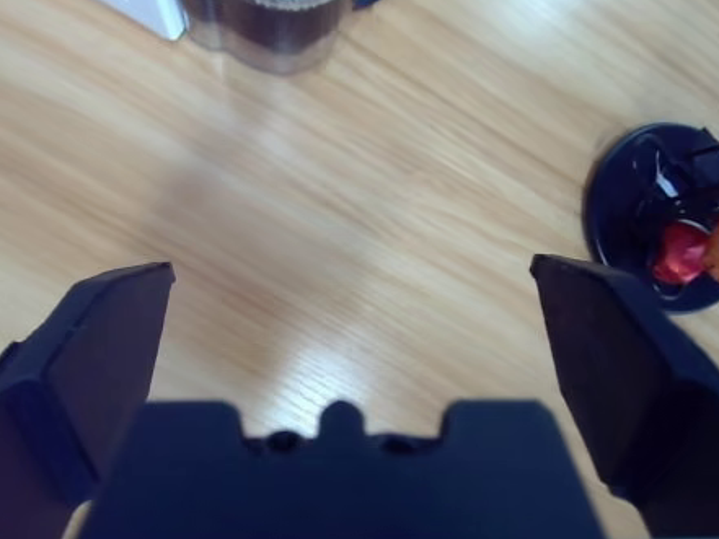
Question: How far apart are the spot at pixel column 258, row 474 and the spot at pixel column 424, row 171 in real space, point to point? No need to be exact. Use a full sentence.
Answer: The distance of the spot at pixel column 258, row 474 from the spot at pixel column 424, row 171 is about 23 centimetres.

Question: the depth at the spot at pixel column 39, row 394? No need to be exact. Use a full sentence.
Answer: The range from the camera to the spot at pixel column 39, row 394 is 7 centimetres.

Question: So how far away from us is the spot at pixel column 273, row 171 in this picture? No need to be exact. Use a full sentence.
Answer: The depth of the spot at pixel column 273, row 171 is 25 centimetres.

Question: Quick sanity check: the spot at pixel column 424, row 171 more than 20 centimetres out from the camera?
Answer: Yes.

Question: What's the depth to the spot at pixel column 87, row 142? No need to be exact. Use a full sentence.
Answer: The distance from the camera to the spot at pixel column 87, row 142 is 23 centimetres.

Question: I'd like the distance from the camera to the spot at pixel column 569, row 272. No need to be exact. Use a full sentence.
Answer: In this image, the depth of the spot at pixel column 569, row 272 is roughly 11 centimetres.

